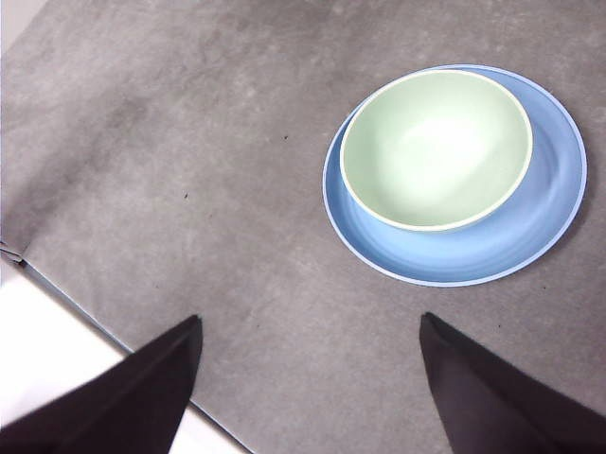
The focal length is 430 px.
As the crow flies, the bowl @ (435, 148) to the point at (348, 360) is 20.0 cm.
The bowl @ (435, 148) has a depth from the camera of 38.3 cm.
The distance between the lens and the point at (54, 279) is 46.8 cm.
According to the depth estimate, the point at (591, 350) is 28.8 cm from the camera.
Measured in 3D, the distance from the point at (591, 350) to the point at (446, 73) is 22.9 cm.
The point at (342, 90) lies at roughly 44.2 cm from the camera.
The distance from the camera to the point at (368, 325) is 34.2 cm.
